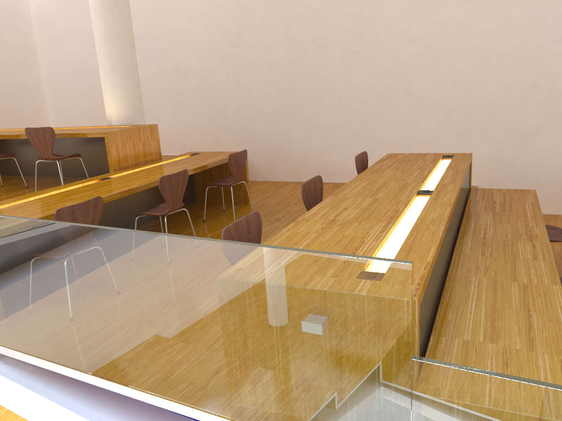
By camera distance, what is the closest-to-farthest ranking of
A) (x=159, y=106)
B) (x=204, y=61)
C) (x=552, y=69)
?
(x=552, y=69) → (x=204, y=61) → (x=159, y=106)

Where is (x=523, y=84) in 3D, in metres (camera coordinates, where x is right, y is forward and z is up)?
(2.66, 5.33, 1.38)

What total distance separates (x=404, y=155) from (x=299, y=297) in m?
3.11

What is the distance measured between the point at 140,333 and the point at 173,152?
5601 millimetres

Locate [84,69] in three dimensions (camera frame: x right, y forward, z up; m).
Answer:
(-3.12, 7.72, 2.24)

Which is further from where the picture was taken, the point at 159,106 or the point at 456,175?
the point at 159,106

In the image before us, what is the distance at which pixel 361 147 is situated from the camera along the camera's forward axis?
245 inches

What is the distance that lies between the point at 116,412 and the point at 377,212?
66.8 inches

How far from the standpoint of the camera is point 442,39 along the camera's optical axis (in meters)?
5.54

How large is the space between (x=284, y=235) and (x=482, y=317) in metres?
0.95

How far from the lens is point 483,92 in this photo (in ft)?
18.1

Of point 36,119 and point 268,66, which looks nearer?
point 268,66

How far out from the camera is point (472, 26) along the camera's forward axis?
5.38m

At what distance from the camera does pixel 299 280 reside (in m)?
1.65

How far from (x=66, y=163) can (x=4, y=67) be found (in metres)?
2.82

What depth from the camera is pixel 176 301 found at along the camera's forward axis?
1.96 metres

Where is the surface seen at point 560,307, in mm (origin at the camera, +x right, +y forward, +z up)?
(1223, 2129, -424)

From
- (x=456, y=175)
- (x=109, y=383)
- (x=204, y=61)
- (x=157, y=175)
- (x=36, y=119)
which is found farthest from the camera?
(x=36, y=119)

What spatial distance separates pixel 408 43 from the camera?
18.7ft

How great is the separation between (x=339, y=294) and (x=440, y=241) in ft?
2.65

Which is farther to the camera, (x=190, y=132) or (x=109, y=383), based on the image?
(x=190, y=132)

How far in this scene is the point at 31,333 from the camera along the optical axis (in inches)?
99.7

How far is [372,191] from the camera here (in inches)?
125
